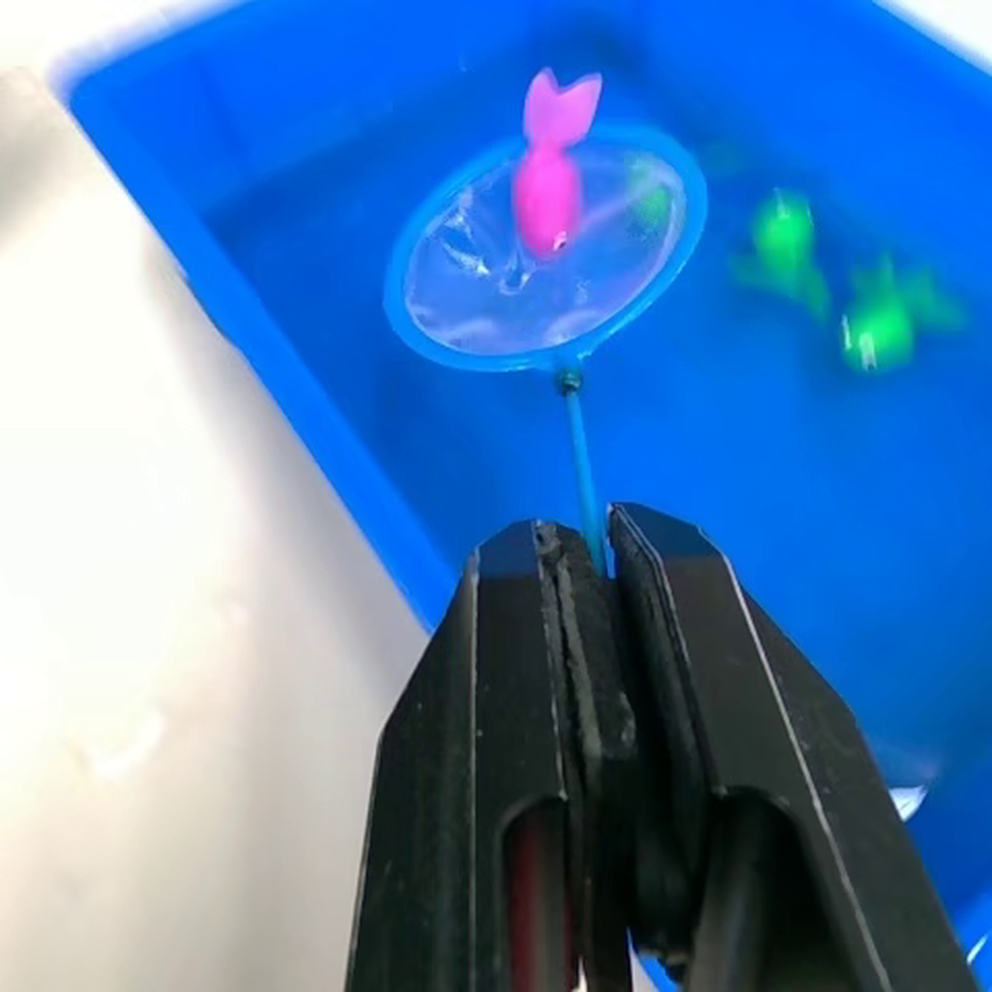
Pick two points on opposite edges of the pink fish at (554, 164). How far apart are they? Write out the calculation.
Physical size ≈ 1.3 cm
Opposite edges: (522, 159), (577, 168)
Apparent size = √((577 − 522)² + (168 − 159)²) = 56 px
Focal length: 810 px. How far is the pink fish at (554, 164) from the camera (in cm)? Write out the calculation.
Distance from the camera = focal length × physical size / apparent size = 810 × 1.3 / 56 = 18.8 cm
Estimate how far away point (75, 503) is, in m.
0.253
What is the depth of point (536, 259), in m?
0.195
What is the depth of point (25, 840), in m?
0.213
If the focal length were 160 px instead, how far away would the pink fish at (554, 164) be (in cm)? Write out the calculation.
Distance from the camera = focal length × physical size / apparent size = 160 × 1.3 / 56 = 3.7 cm
